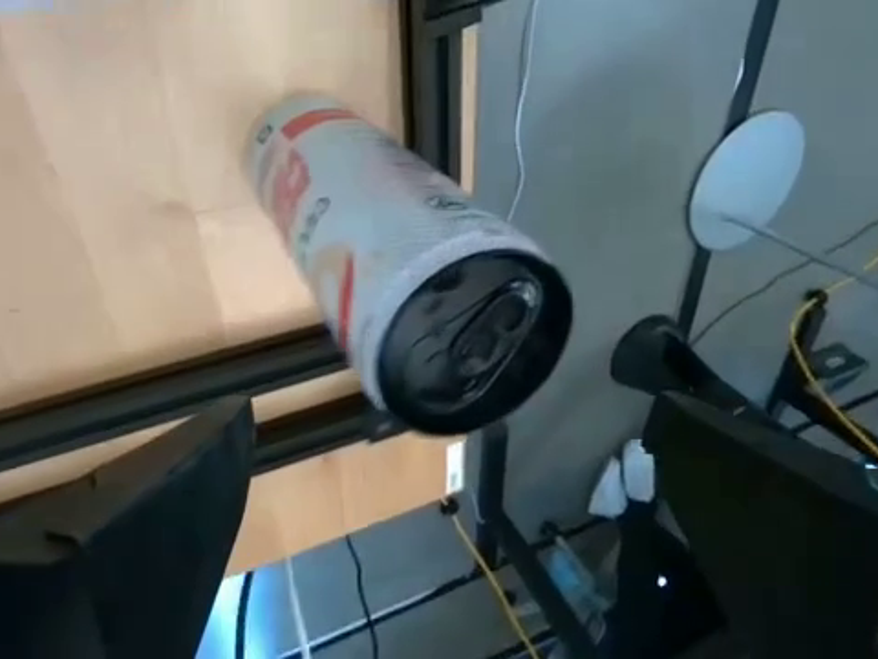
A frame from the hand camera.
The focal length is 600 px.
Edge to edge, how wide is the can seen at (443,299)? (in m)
Around 0.06 meters across.
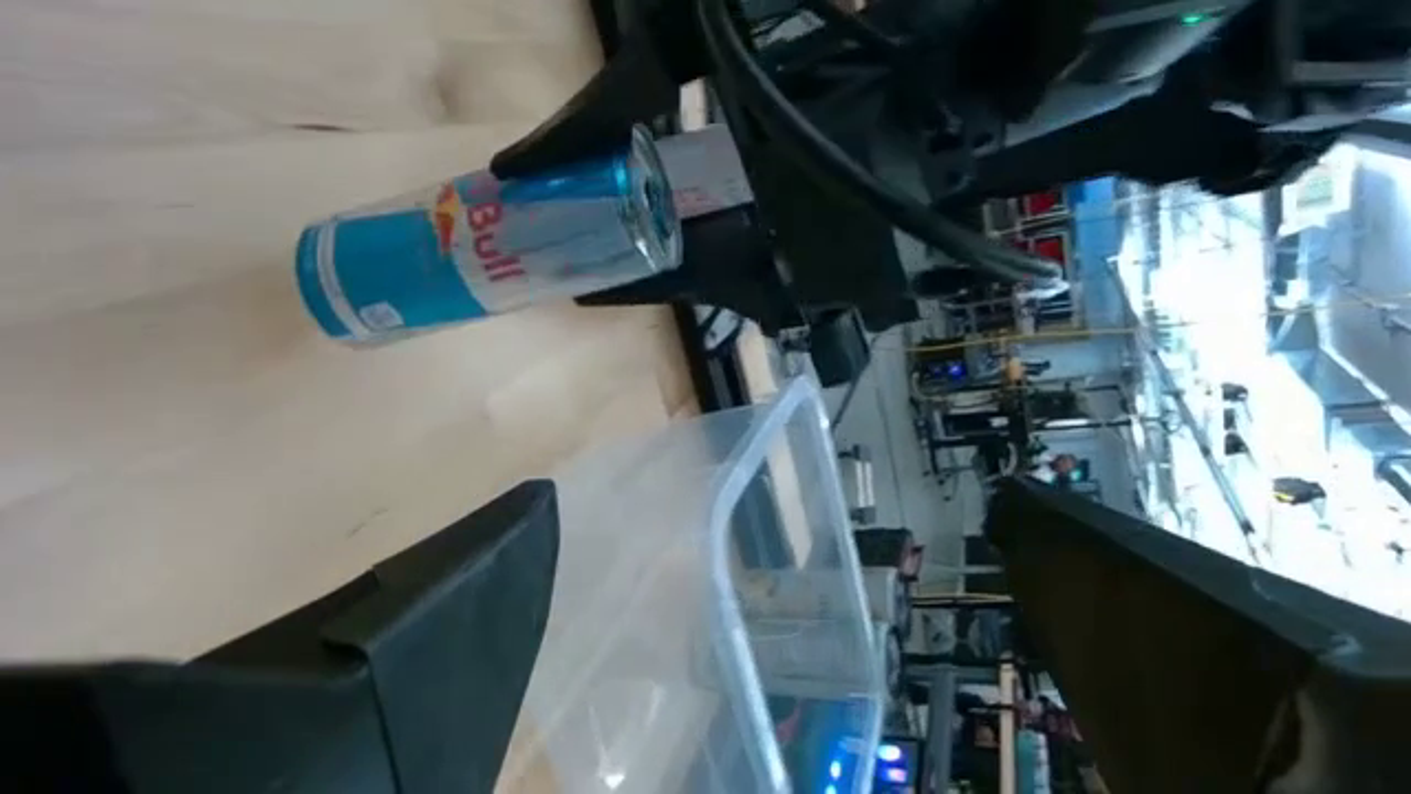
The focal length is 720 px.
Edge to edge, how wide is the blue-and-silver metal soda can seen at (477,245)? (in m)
Around 0.05 meters across.
